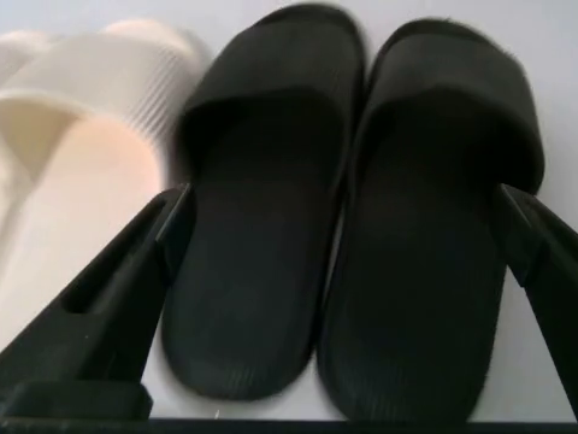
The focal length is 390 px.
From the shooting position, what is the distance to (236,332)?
207 millimetres

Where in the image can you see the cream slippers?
(33, 181)

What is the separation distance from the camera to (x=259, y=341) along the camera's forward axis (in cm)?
20.4

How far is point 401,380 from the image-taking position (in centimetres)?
18.6

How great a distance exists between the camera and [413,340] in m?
0.187
